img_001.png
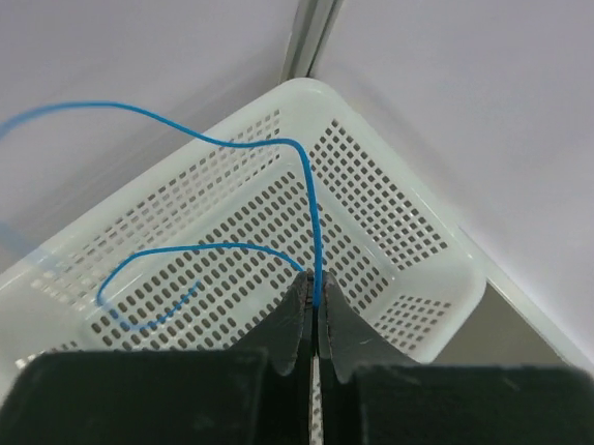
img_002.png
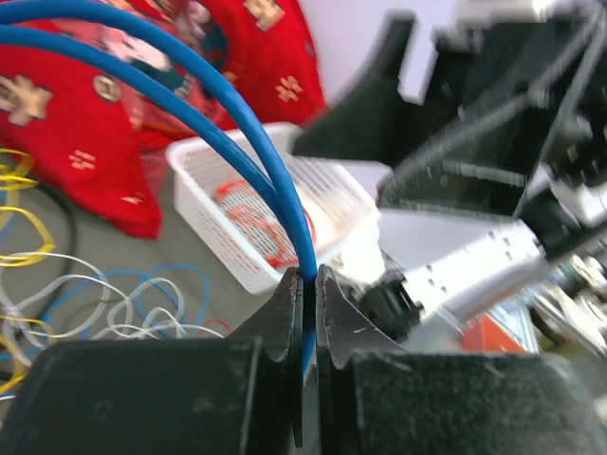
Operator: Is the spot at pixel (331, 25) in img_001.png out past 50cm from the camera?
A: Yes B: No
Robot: B
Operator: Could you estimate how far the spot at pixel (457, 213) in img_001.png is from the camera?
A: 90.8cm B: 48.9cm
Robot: B
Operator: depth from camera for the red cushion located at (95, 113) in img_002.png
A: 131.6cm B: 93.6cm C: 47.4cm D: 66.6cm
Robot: C
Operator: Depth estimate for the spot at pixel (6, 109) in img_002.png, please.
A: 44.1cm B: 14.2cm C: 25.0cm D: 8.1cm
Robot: A
